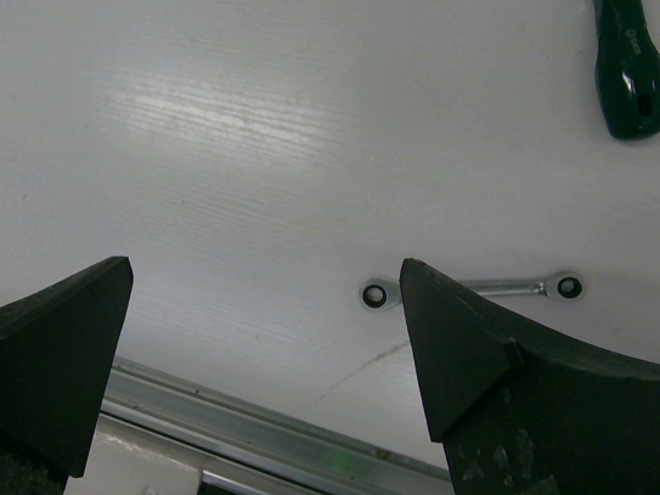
[request] How far apart are the jaw tips and the screwdriver?
[reply] approx. 9.6 inches
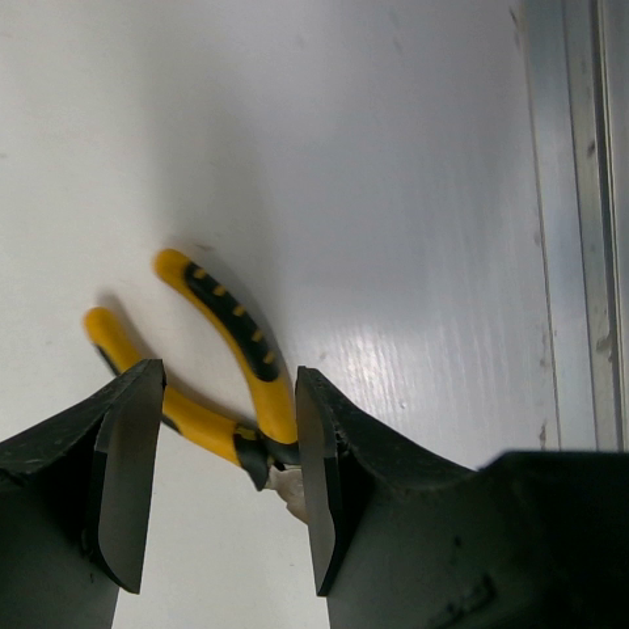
[request] How far apart are the jaw tips and the pliers?
[reply] approx. 2.3 inches
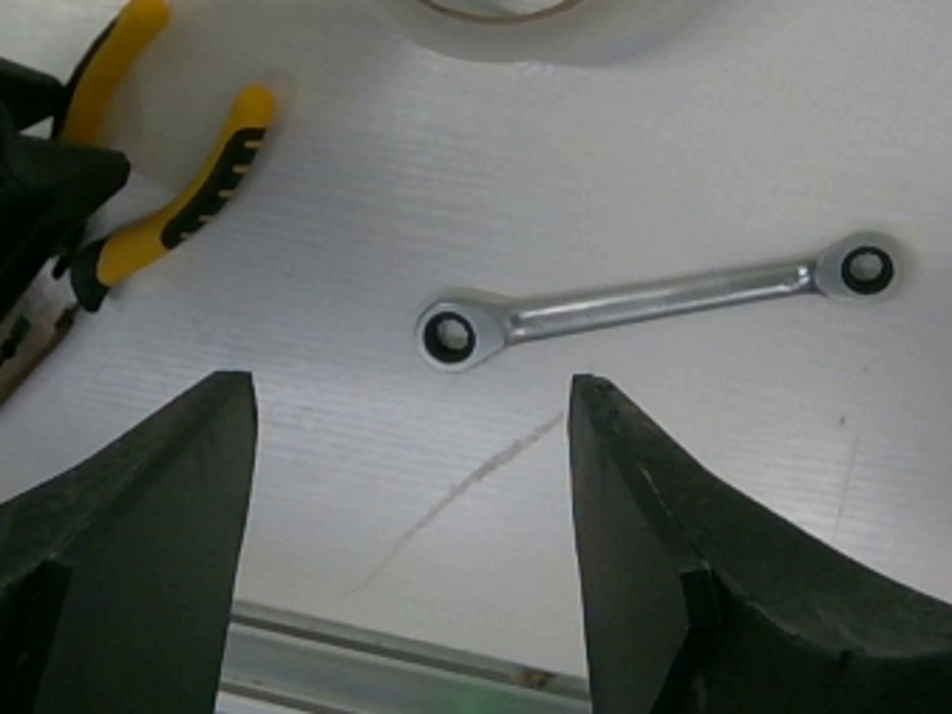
[request] How far apart are the jaw tips and the pliers?
[reply] approx. 9.3 inches
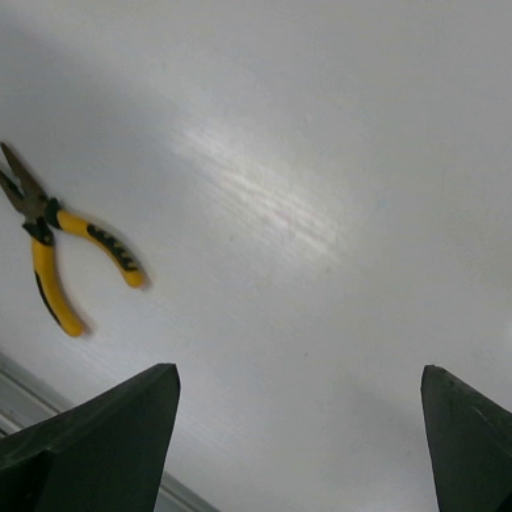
[request] How far apart are the jaw tips and the yellow-handled pliers?
[reply] approx. 13.1 inches
